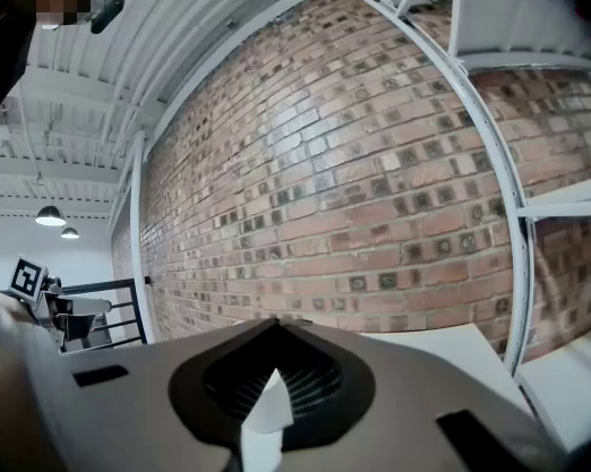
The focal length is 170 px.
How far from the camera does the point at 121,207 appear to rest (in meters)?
2.22

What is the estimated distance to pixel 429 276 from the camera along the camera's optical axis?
0.37 meters

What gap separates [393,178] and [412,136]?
0.434ft

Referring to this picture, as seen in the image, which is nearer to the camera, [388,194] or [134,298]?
[388,194]

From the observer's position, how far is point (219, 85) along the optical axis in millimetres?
795

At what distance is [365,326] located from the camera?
44.8 cm

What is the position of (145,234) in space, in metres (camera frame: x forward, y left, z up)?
(1.430, 1.591, 0.011)

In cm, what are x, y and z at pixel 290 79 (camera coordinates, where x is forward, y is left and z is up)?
(55.5, 0.6, 63.8)

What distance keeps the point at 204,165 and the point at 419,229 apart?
997 mm

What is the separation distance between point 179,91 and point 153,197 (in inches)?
49.97

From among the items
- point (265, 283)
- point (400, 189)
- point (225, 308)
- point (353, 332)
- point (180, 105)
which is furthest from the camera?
point (180, 105)

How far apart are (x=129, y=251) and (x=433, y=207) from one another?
3.12 m

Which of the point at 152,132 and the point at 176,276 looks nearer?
the point at 176,276

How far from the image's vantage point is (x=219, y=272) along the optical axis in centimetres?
75.6

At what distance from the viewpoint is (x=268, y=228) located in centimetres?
61.0

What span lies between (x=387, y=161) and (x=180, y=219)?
1140mm

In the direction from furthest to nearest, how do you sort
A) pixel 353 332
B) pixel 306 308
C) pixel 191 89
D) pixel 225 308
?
1. pixel 191 89
2. pixel 225 308
3. pixel 306 308
4. pixel 353 332

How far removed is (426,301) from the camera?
0.37 metres

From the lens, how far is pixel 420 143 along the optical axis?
37.1 centimetres

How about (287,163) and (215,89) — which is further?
(215,89)

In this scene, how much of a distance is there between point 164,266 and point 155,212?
52.8 centimetres

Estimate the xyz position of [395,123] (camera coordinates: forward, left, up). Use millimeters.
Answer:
(398, -286, 309)

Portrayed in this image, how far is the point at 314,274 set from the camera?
526 mm
